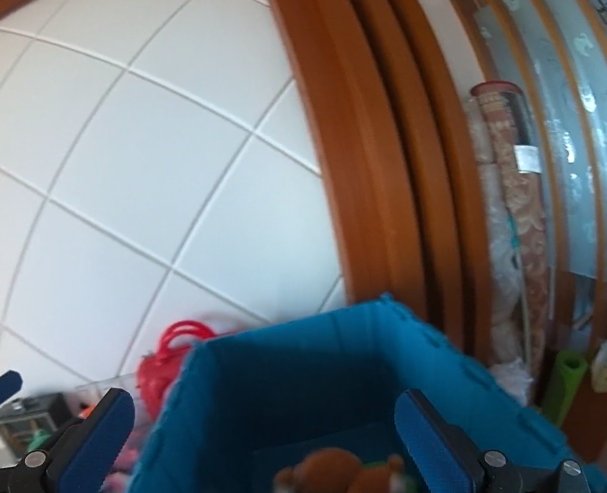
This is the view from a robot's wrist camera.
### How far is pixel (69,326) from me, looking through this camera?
approximately 0.68 m

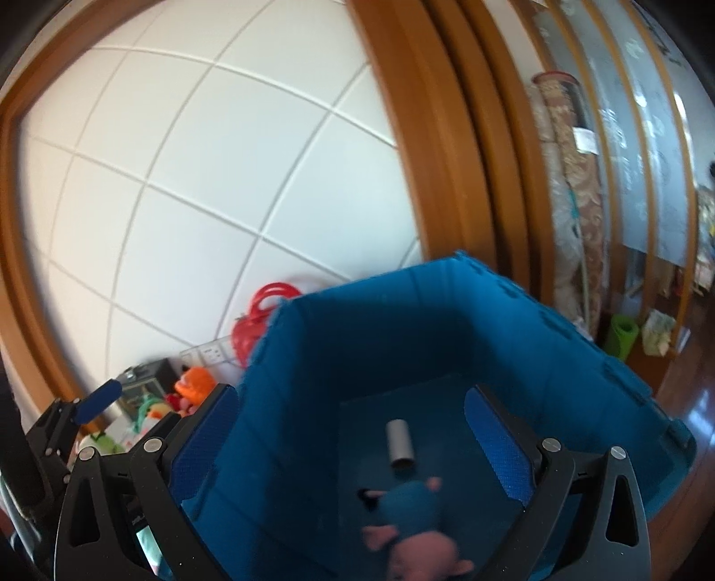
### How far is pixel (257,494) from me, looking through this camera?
approximately 0.23 m

